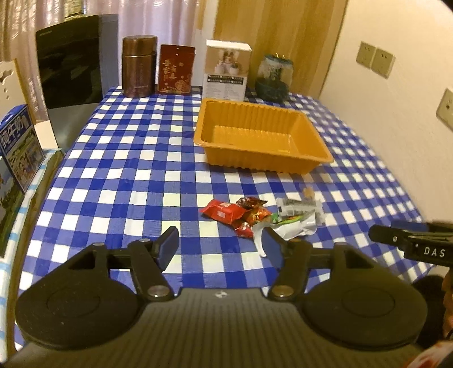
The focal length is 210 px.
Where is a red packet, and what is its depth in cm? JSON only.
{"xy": [222, 212], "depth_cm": 30.3}
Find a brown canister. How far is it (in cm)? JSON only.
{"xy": [138, 70], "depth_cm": 53.7}
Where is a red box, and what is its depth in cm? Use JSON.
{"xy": [176, 69], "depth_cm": 57.7}
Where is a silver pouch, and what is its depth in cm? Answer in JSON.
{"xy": [294, 226], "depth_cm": 30.0}
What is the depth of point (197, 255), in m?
0.272
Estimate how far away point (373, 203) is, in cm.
39.7
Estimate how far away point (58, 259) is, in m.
0.216
